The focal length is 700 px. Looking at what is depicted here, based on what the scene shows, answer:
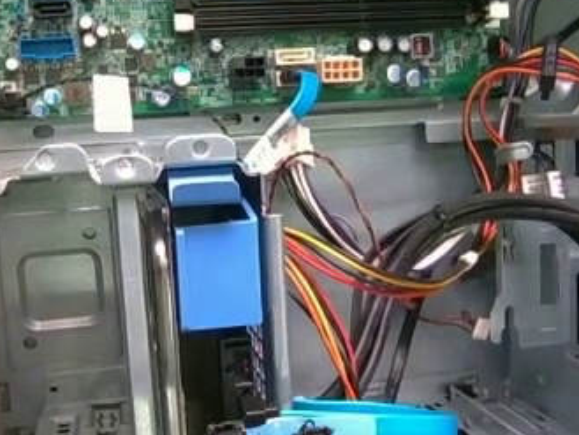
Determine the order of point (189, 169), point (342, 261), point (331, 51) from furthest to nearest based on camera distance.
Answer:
point (331, 51), point (342, 261), point (189, 169)

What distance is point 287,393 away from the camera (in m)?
0.189

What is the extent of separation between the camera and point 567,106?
0.315 meters

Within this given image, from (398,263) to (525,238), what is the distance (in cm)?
5.8

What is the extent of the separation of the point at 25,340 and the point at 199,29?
0.160 metres

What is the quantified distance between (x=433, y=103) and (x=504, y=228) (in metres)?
0.075

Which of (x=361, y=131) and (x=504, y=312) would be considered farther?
(x=361, y=131)

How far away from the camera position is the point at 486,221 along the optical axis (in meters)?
0.290

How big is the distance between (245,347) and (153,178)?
2.01 inches

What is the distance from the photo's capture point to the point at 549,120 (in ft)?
1.000

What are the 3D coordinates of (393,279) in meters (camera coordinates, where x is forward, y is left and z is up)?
(0.270, -0.039, -0.023)

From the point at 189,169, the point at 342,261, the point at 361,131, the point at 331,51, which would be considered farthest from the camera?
the point at 361,131

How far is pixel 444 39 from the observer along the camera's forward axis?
1.085 feet

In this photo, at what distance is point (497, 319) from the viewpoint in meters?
0.306

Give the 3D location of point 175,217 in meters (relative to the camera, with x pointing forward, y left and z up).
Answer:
(0.168, 0.028, 0.000)

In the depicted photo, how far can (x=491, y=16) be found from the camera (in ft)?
1.027

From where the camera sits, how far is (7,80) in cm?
28.0

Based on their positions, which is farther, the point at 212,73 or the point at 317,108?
the point at 317,108

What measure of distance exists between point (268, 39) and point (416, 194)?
10.6cm

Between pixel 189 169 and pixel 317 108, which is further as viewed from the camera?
pixel 317 108

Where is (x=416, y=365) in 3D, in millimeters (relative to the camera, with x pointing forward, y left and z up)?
(361, -63, -75)

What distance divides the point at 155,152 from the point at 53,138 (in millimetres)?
146

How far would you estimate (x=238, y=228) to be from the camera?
6.73 inches
